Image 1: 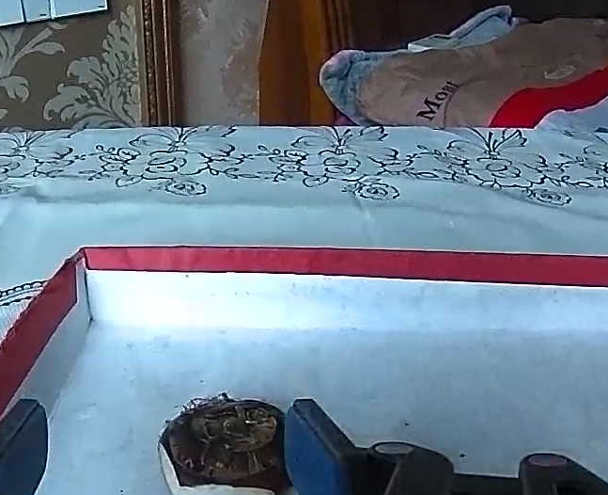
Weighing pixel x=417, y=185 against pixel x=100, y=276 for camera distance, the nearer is pixel x=100, y=276.
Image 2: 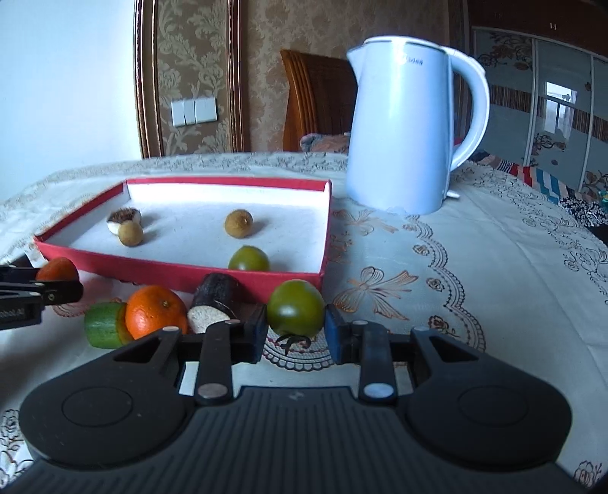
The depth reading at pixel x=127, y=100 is 30.6 inches.
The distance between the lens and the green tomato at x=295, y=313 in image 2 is 5.1 inches.
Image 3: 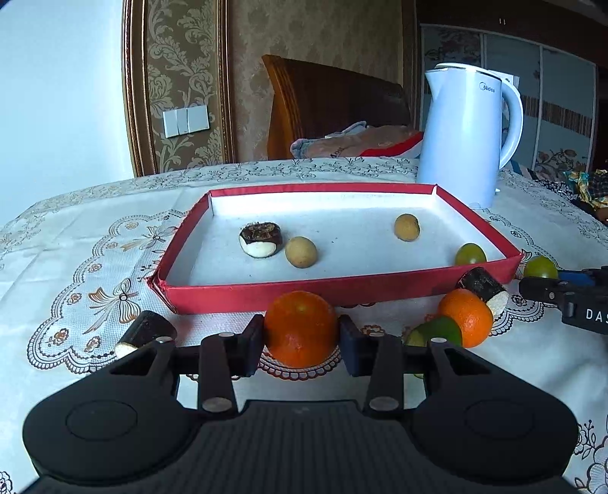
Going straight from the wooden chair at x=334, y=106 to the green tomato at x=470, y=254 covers 55.9 inches.
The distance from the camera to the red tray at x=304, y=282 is 7.6 inches.
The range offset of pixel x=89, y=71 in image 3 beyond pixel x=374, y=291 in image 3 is 12.8 inches.
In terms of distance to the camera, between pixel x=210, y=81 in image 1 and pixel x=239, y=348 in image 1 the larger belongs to pixel x=210, y=81 in image 1.
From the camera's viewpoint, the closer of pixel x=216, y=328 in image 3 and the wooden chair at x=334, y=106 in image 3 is pixel x=216, y=328 in image 3.
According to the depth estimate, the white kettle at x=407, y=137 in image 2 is 12.6 inches from the camera.
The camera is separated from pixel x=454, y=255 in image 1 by 11.8 inches.
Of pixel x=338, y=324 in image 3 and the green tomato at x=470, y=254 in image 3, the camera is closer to pixel x=338, y=324 in image 3.
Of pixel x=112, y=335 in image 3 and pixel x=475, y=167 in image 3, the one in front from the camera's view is pixel x=112, y=335 in image 3.
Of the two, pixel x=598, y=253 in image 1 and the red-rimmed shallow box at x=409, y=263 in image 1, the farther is pixel x=598, y=253 in image 1.
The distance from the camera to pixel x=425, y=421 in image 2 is 1.7 inches.
